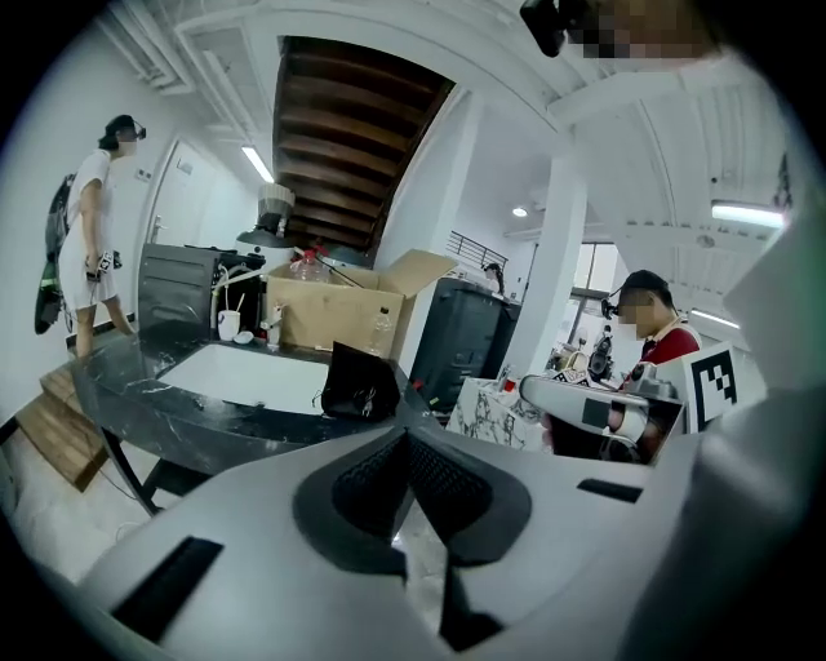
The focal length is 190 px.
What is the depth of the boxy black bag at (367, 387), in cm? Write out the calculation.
True size ≈ 19.9 cm
Edges: (327, 377), (399, 396)
Apparent size = √((399 − 327)² + (396 − 377)²) = 74 px
Distance = focal length × true size / apparent size = 190 × 19.9 / 74 = 51.1 cm
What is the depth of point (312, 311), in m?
0.69
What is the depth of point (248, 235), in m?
1.25
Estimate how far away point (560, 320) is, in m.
1.20
